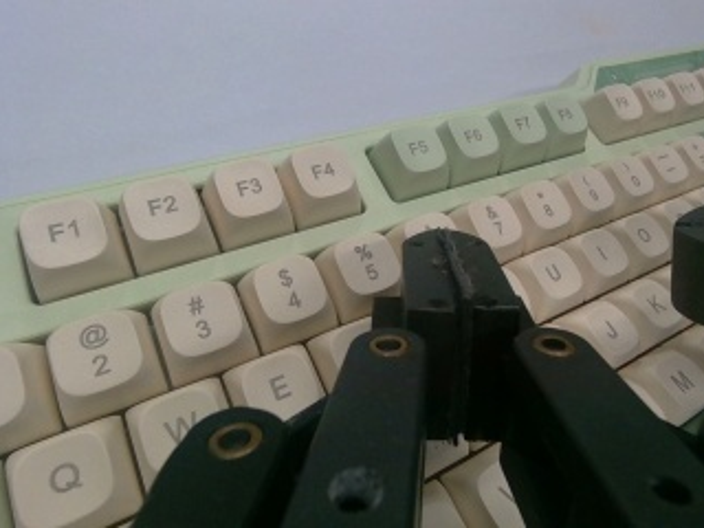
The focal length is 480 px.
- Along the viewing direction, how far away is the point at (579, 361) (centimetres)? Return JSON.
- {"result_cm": 6.5}
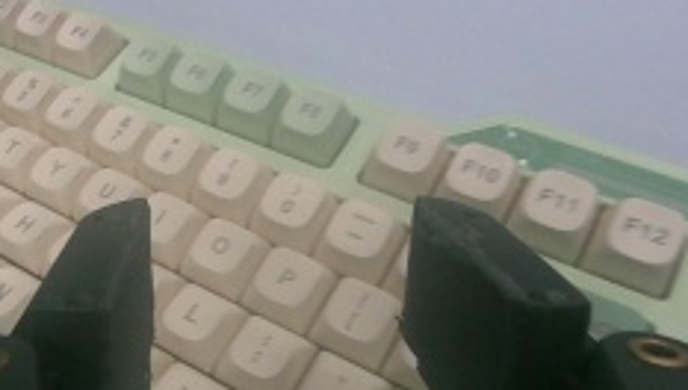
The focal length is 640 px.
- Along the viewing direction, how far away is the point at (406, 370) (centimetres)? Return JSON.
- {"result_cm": 13.9}
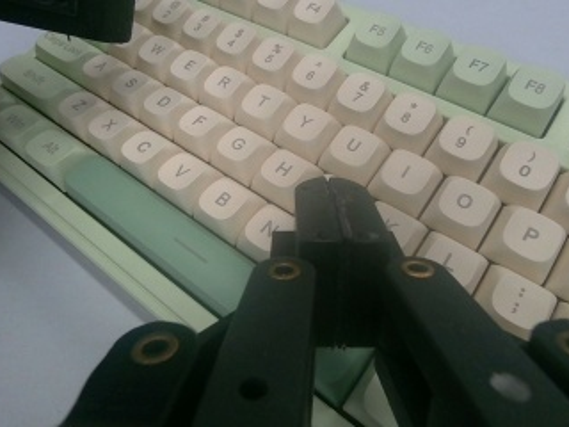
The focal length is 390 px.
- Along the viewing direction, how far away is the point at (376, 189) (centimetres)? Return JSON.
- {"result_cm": 11.7}
